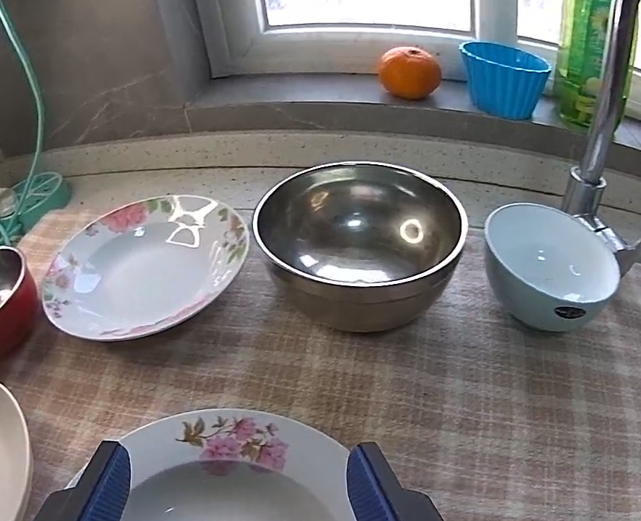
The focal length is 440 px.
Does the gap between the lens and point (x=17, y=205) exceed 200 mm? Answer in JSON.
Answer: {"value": true}
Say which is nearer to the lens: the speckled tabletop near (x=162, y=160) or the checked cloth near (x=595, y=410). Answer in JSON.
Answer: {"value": "checked cloth"}
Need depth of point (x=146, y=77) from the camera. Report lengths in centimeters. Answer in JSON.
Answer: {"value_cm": 50.8}
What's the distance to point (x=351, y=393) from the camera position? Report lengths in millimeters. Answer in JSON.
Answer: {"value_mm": 279}
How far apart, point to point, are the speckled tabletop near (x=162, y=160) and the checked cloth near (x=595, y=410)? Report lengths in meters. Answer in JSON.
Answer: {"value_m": 0.572}
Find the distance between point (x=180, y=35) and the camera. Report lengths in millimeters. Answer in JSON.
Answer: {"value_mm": 506}
